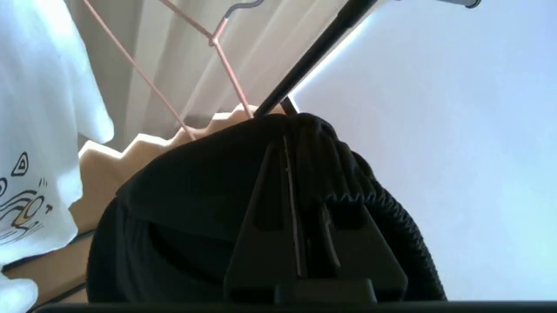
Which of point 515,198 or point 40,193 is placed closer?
point 40,193

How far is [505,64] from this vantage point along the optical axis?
99.7cm

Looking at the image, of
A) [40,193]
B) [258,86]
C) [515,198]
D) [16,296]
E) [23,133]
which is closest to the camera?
[23,133]

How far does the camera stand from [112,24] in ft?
2.145

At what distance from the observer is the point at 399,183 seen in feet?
4.668

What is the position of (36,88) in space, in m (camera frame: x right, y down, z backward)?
(-0.274, -0.075, -0.320)

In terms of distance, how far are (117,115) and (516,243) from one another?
1.623 metres

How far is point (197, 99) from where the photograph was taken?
1232 mm

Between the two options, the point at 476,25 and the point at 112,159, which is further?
the point at 112,159

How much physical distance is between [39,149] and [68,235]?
17.07 inches

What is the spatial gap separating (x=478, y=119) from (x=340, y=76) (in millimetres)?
650

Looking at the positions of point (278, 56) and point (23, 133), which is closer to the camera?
point (23, 133)

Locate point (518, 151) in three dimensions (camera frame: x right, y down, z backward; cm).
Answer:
(88.8, -0.9, -104.4)

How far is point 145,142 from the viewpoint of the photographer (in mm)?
1327

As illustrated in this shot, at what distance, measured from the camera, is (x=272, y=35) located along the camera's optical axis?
1.032 metres

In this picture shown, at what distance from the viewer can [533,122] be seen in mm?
992

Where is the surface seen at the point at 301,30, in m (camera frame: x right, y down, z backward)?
(0.092, -0.480, -1.101)

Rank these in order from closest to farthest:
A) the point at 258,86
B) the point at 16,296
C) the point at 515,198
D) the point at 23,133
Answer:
the point at 23,133 < the point at 16,296 < the point at 515,198 < the point at 258,86

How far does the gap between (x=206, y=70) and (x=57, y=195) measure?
687 mm

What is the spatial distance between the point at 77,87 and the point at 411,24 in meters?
1.219

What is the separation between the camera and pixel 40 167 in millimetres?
404

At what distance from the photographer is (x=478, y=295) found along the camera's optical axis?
1.315m

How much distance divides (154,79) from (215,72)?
0.234m
